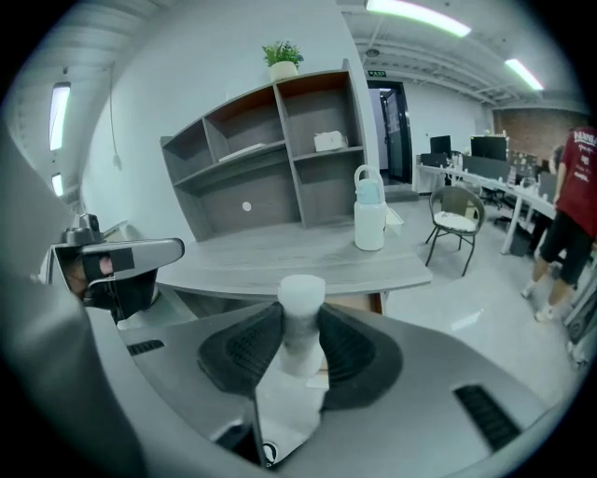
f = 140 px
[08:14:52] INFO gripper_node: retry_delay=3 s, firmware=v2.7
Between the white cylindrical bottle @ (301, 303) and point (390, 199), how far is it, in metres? Just about 3.082 metres.
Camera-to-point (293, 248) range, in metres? Estimated at 0.445 metres.
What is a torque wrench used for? It is used to tighten a bolt or nut to a set torque.
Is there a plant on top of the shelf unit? Yes, a green potted plant sits on top of it.
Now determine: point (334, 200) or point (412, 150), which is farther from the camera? Point (412, 150) is further away.
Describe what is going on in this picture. A gripper holds a white cylindrical object in front of a desk with a grey shelf unit on it. A light-coloured bottle with a handle stands on the desk and a green plant sits on top of the shelves. Behind is an office with long desks, monitors, a chair and a person in a dark red shirt.
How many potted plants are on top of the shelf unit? Just one.
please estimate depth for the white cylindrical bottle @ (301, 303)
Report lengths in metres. It's 0.101 metres away.
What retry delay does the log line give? 3 s
